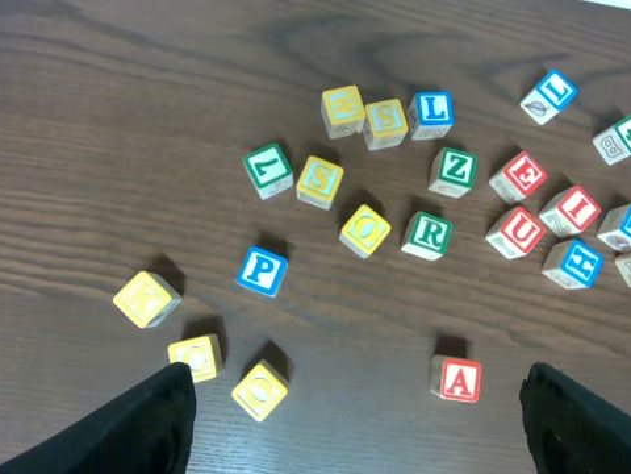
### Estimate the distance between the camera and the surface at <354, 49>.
~394 mm

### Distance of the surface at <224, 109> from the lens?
~380 mm

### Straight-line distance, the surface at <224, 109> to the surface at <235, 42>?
~66 mm

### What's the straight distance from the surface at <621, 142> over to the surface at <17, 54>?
~531 mm

